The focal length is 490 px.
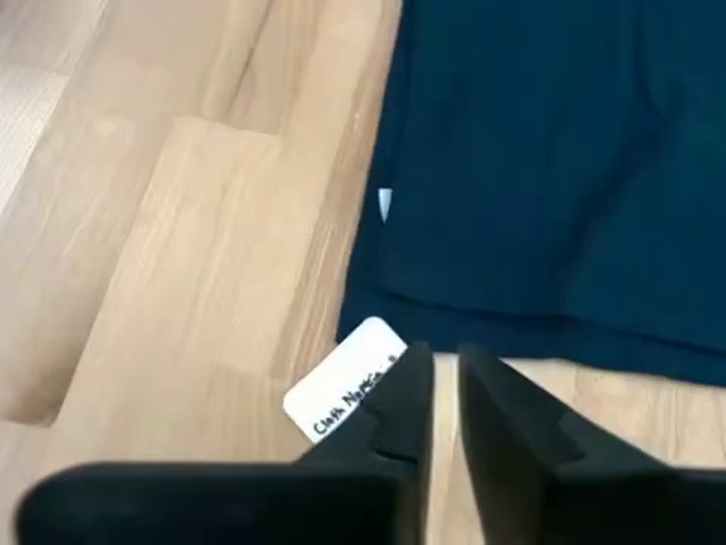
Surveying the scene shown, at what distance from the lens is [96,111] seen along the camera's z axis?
21.2cm

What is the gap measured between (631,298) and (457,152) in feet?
0.33

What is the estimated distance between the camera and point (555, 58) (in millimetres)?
238

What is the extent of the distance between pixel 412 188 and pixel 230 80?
0.09m

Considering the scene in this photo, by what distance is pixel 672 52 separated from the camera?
0.810 feet

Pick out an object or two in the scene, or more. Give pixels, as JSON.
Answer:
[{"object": "small white paper label", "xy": [345, 400]}]

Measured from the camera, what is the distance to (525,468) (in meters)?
0.06

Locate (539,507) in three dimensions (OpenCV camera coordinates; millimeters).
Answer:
(22, 29, 59)

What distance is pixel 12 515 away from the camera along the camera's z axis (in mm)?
166

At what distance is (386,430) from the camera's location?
0.07 m

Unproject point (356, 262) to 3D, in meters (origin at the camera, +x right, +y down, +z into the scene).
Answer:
(-0.002, -0.004, 0.199)

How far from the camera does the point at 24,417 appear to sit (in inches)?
6.89

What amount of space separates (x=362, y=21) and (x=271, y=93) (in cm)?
6.0

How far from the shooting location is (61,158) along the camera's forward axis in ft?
0.67

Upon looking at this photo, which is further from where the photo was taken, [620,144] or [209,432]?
[620,144]

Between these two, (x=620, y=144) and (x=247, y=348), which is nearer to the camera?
(x=247, y=348)

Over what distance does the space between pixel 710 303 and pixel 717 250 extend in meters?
0.03
